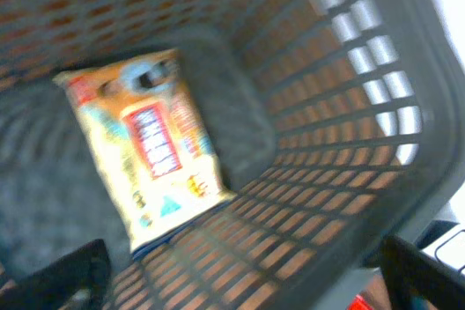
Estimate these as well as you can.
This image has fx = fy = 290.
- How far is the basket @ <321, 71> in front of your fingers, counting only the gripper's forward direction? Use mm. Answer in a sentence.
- Projected onto the approach axis, the distance from the fingertips to the basket @ <321, 71> comes to 260 mm.
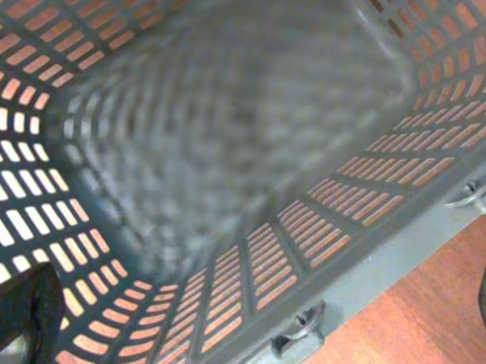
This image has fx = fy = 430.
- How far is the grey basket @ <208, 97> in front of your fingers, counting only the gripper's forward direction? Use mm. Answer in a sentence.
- Projected onto the approach axis, the distance from the fingertips to the grey basket @ <208, 97> comes to 350 mm.
